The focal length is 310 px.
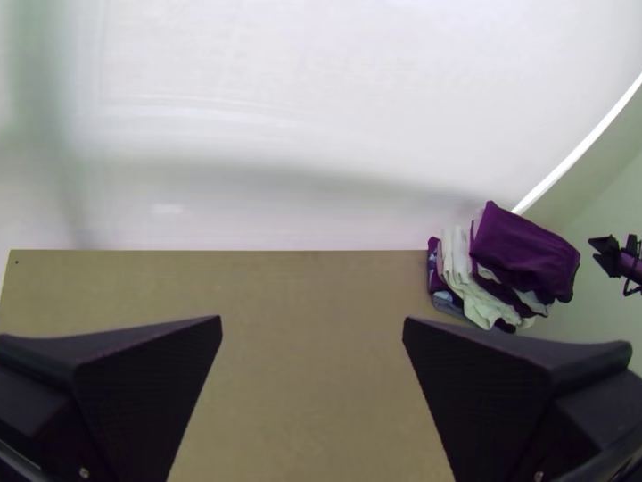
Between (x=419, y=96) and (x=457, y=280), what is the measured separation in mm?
407

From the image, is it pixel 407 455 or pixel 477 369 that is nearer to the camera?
pixel 477 369

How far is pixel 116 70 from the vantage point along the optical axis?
0.266 metres

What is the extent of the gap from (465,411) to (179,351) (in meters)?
0.079

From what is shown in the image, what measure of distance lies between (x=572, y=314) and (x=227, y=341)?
177.7cm

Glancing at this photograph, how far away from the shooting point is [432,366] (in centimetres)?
8.5

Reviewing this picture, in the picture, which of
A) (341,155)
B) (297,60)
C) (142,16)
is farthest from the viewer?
(341,155)

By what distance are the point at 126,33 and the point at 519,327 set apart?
98.9 centimetres

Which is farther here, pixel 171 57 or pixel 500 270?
pixel 500 270

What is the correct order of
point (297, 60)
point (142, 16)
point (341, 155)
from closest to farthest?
point (142, 16), point (297, 60), point (341, 155)

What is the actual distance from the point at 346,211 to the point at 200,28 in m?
0.465

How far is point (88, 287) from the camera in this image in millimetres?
383

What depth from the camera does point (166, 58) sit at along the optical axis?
28.4 cm

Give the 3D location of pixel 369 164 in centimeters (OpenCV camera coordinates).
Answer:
(9.1, -14.2, 55.7)

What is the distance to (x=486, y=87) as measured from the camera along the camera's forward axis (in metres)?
0.461

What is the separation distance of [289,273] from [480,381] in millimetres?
517

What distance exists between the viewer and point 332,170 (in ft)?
1.768

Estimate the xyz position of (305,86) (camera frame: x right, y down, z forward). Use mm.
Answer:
(-20, -213, 386)

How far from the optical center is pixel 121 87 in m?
0.287

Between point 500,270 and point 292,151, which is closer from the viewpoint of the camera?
point 292,151

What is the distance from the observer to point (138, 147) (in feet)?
1.212

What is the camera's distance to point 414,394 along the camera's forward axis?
518 millimetres

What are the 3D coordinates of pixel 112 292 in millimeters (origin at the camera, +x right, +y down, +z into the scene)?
(-328, 80, 400)
